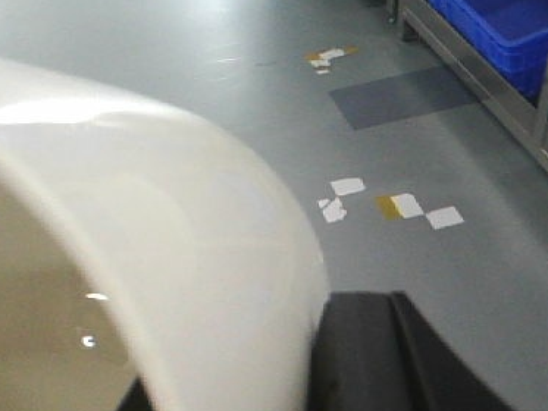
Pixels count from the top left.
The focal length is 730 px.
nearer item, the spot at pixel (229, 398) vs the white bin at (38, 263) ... The spot at pixel (229, 398).
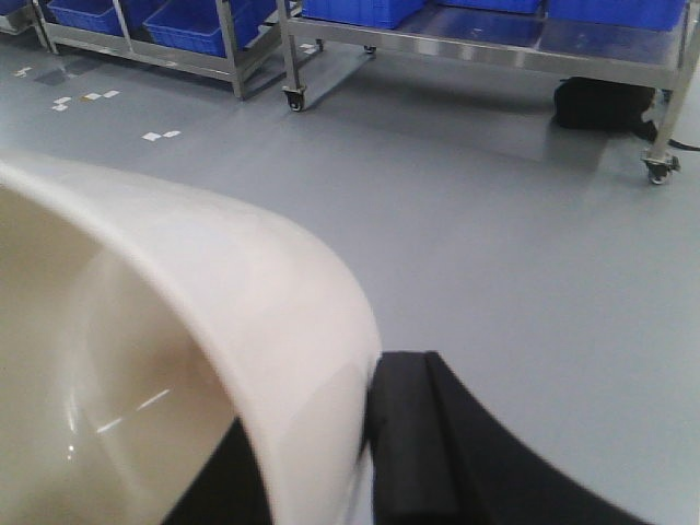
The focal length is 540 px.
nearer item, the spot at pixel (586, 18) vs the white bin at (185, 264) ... The white bin at (185, 264).
